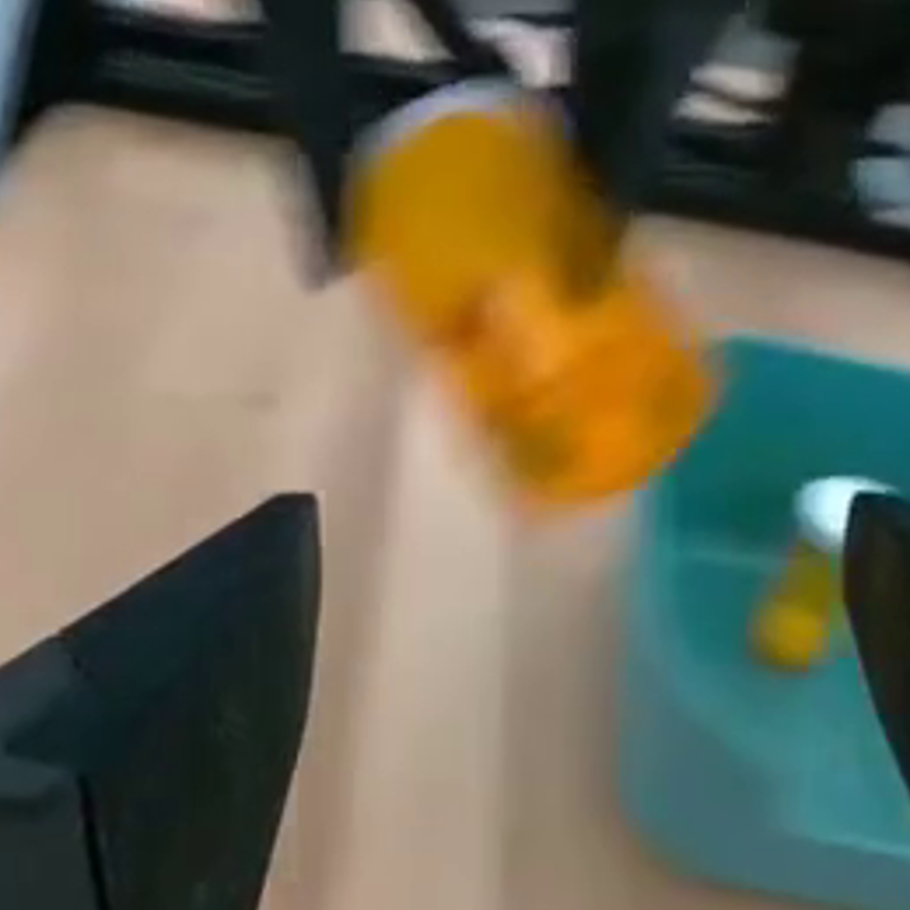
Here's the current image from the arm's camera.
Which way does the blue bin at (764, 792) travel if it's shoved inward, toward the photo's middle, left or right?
Left
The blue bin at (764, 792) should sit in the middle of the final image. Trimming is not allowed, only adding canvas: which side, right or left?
Right
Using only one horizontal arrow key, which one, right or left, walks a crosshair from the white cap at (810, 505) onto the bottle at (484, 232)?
Left
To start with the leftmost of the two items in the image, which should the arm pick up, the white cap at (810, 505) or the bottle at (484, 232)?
The bottle
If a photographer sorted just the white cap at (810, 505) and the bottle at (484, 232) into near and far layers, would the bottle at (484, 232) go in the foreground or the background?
The foreground
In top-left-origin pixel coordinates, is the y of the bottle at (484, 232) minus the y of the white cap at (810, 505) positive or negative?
Negative
